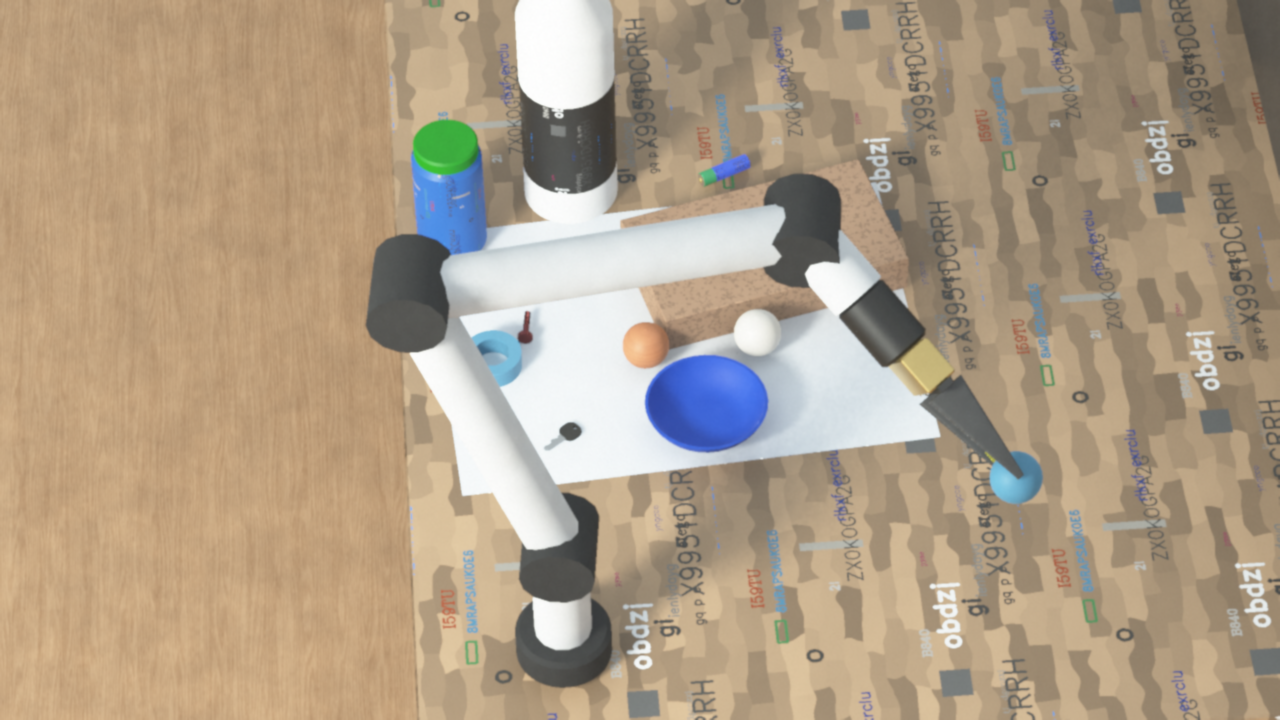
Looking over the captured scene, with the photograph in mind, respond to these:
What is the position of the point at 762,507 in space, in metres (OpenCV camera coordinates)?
(0.108, 0.130, 3.603)

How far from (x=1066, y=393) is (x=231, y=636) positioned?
1.292 meters

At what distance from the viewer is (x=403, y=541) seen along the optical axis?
15.423ft

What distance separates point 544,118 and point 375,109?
1.450 m

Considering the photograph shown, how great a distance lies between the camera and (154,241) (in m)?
5.010

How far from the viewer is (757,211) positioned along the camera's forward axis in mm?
3260

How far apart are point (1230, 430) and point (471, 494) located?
682 mm

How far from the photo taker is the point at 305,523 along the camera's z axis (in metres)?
4.720

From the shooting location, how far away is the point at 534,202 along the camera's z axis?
3.828 metres

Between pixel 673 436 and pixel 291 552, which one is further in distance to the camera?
pixel 291 552

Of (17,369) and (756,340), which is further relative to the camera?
(17,369)

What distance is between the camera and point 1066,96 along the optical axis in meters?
3.925

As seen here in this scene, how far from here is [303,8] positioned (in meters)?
5.270

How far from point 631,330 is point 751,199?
0.192 meters

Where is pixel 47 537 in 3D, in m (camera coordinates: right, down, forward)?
(-0.685, 0.205, 4.712)

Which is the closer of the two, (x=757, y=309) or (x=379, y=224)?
(x=757, y=309)

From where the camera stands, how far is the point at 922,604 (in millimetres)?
3531
